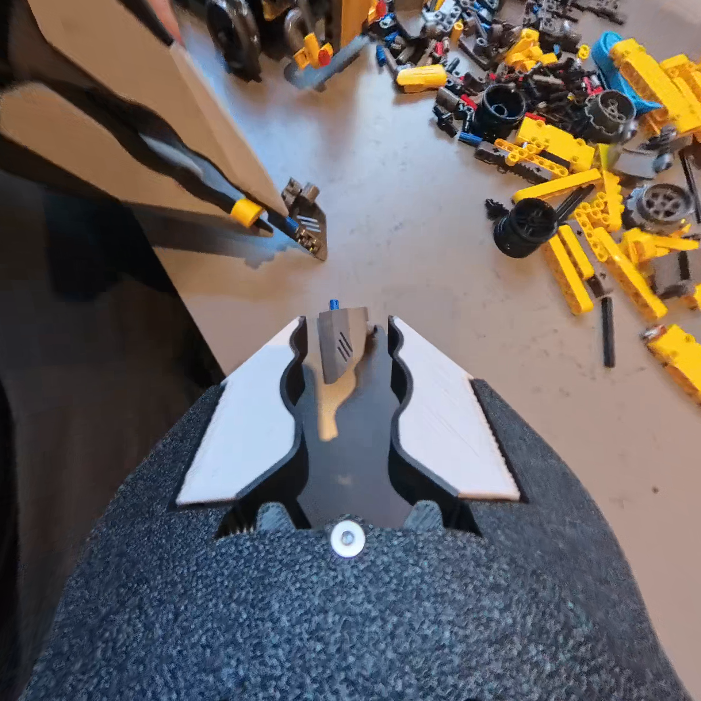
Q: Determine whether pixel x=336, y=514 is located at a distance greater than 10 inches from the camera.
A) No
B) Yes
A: A)
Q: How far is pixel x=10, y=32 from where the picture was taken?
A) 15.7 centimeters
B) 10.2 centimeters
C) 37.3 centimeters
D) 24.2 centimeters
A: B)
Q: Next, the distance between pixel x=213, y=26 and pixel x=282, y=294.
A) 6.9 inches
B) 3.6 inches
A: A)
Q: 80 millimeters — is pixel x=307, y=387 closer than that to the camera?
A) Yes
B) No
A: B)
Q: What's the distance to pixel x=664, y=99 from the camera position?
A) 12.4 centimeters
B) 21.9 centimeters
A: B)
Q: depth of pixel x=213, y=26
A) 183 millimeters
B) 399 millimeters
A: A)
